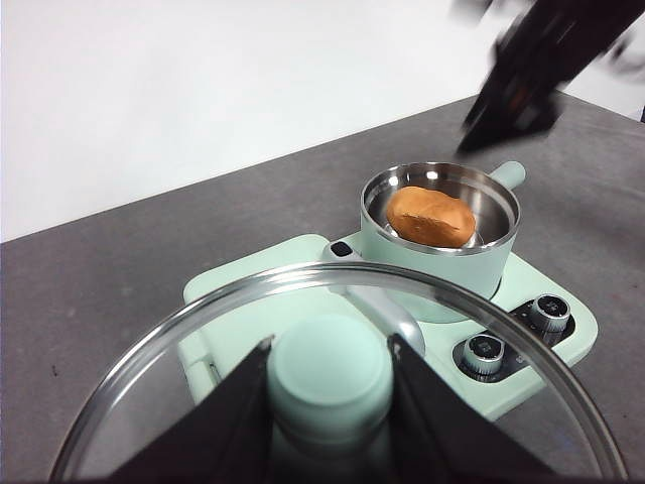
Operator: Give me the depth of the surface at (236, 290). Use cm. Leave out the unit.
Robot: 18.5
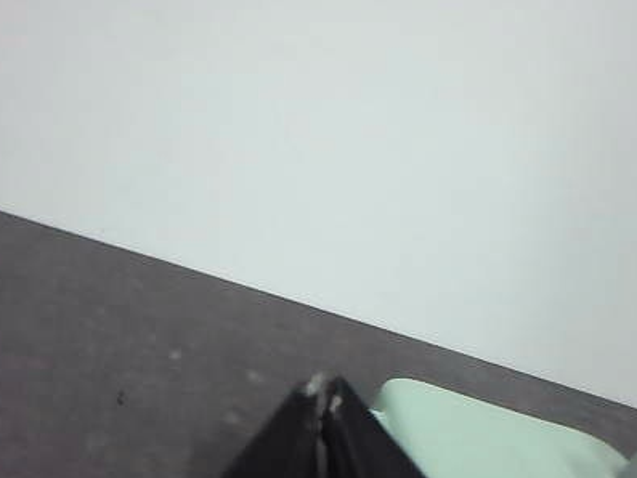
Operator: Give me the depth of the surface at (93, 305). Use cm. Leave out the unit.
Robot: 59.0
